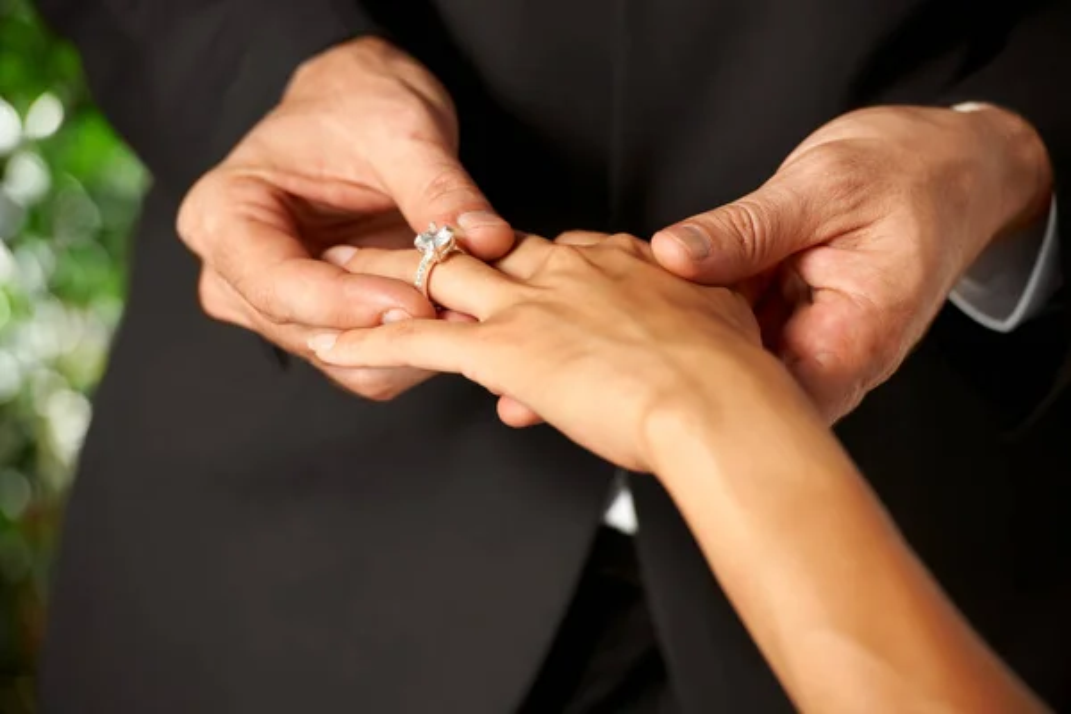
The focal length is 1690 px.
### Tell me the distance from the camera to the diamond engagement ring. Answer in centimetres. Tell me briefly.
Estimated at 53.0cm.

### Please tell me the depth of the white shirt cuff as seen from the camera. Answer in centimetres. Tell me briefly.
The camera is 63.3cm from the white shirt cuff.

